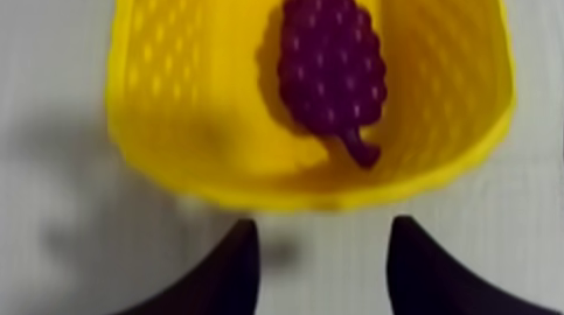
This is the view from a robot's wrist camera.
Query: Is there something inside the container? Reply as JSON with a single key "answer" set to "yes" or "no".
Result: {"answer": "yes"}
Query: Which one is deeper in the image, the grapes located at x=331, y=64 or pixel x=51, y=147?
Result: pixel x=51, y=147
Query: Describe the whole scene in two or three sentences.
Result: A yellow basket with a pattern of small marks on its sides sits on a pale surface, and a purple toy-like bunch of grapes with a stem lies inside it. Two dark gripper fingers reach in from the bottom of the photo. The picture is a little blurry.
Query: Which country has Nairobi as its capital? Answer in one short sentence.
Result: Nairobi is the capital of Kenya.
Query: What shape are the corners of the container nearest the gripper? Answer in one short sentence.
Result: The corners are rounded.
